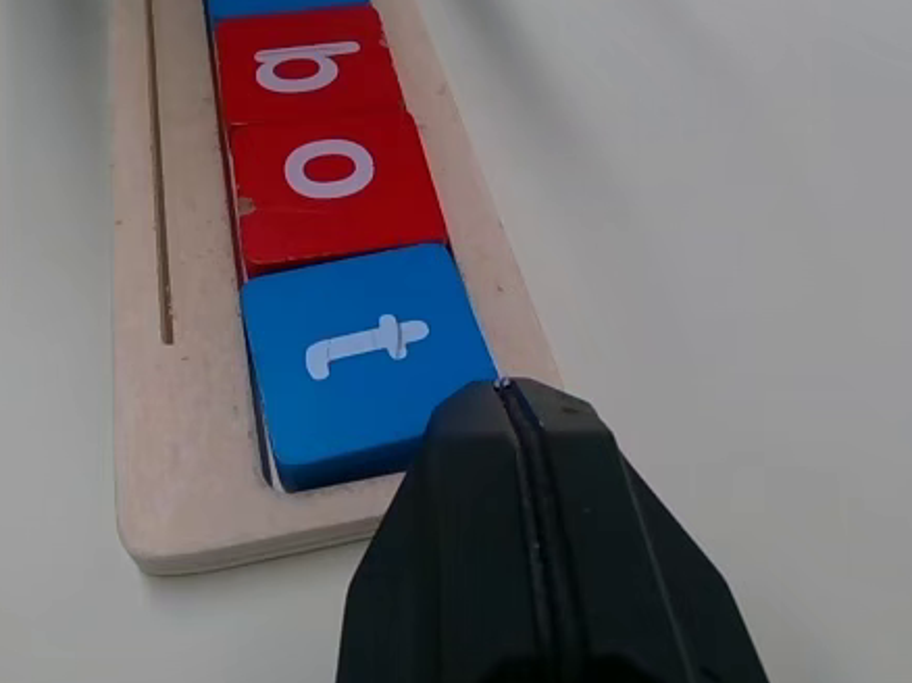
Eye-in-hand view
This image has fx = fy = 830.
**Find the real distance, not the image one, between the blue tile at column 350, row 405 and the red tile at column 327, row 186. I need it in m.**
0.040 m

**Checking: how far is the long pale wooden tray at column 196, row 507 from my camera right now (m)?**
0.108 m

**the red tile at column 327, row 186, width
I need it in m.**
0.031 m

